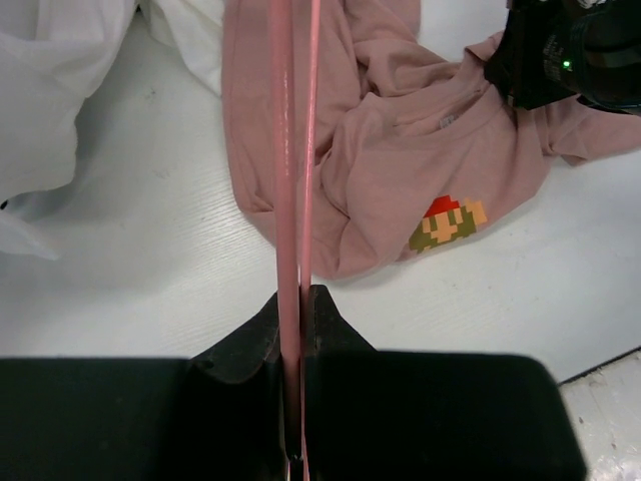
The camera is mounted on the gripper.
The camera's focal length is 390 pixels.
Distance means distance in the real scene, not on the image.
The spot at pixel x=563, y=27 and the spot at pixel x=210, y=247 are 33.2 centimetres apart.
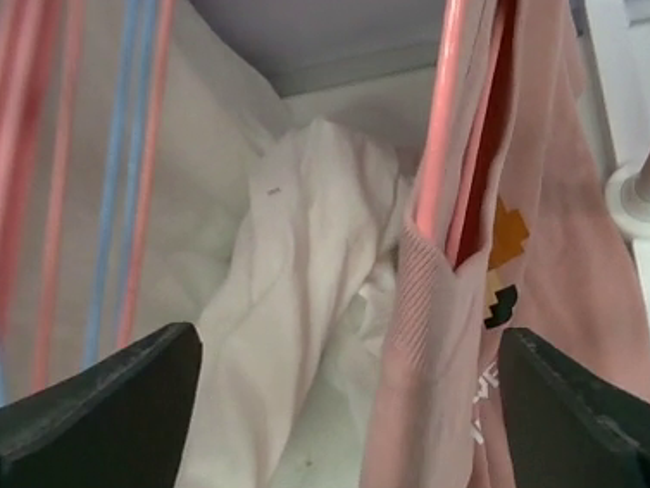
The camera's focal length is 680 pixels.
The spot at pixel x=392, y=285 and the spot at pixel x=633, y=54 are 25.8 centimetres apart.
